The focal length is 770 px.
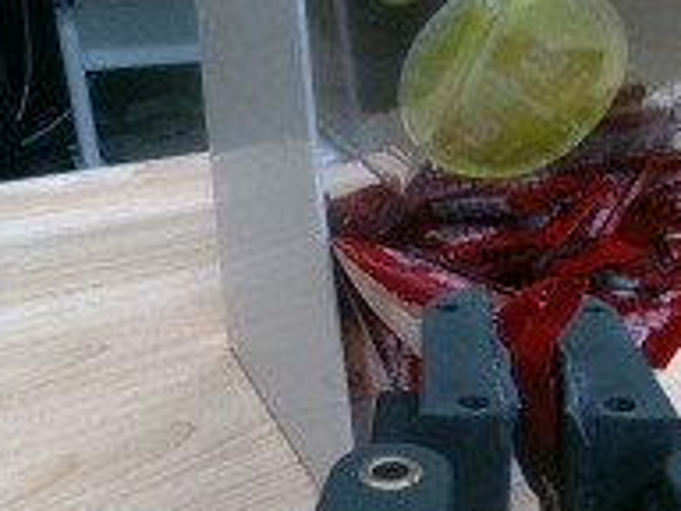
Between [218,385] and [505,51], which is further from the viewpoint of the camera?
[218,385]

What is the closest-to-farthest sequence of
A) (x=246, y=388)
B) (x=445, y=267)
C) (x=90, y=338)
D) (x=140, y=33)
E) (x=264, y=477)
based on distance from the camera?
(x=445, y=267) < (x=264, y=477) < (x=246, y=388) < (x=90, y=338) < (x=140, y=33)

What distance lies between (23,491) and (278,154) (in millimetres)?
151

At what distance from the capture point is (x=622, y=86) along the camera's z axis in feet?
0.602

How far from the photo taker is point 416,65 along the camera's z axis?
168 mm

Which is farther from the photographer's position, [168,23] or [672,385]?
[168,23]

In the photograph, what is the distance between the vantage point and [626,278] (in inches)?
8.53

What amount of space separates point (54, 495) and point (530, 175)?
0.196 m

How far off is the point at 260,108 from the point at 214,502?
136 mm

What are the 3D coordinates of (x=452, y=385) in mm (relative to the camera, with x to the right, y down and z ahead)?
(12, 14, 84)

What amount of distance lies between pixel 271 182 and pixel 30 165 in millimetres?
1643

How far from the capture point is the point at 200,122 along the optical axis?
2.066 m

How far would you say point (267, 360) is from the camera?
0.966 feet

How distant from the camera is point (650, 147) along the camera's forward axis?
0.210m

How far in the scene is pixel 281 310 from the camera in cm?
26.5

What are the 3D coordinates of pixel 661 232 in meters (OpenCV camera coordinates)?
(0.103, -0.008, 0.238)

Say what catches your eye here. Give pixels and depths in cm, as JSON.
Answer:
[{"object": "yellow pod", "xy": [512, 72], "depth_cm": 17.2}]

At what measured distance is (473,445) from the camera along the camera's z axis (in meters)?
0.078
